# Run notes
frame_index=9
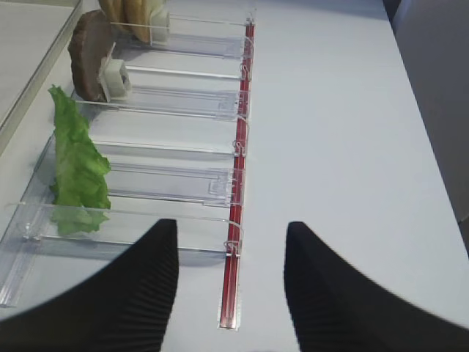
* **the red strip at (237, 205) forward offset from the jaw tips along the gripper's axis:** 19 cm
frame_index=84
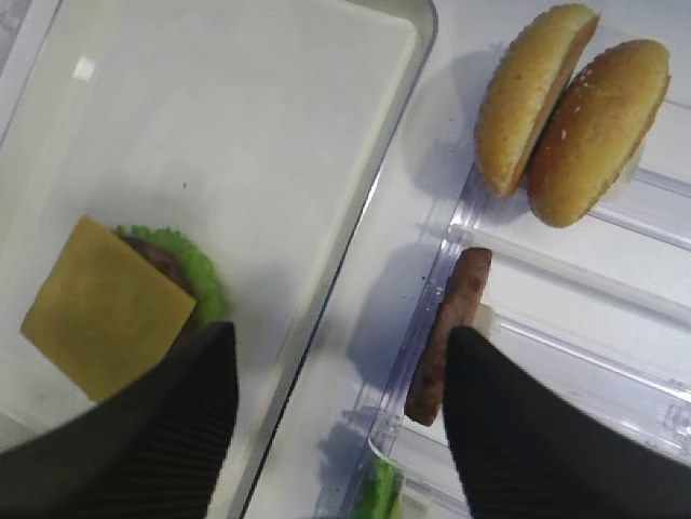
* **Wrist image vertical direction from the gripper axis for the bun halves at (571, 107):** up
